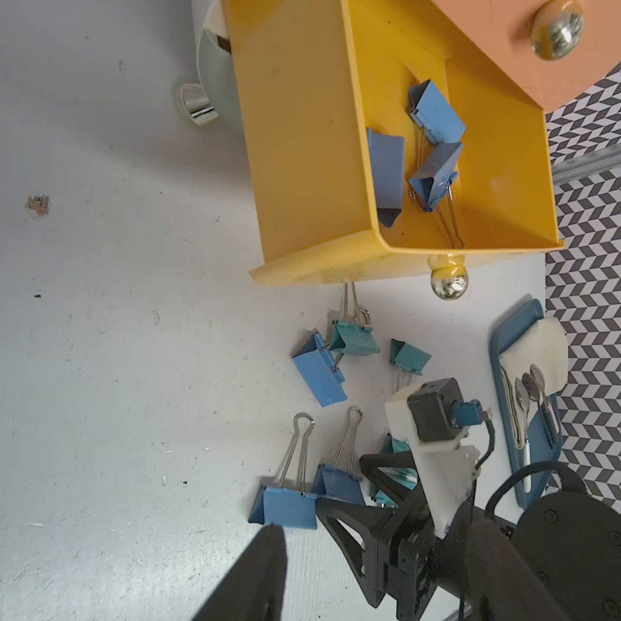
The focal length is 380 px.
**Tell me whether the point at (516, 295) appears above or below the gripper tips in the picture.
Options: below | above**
above

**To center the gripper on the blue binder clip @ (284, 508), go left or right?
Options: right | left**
left

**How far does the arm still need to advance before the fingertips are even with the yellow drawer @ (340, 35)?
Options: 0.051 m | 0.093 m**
0.093 m

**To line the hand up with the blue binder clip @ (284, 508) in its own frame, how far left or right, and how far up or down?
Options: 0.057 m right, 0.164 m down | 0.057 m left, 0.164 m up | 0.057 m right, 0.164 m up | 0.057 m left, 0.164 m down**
0.057 m left, 0.164 m down

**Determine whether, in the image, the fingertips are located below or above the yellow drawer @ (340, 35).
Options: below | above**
below

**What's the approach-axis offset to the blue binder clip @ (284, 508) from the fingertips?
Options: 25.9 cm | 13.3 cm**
13.3 cm

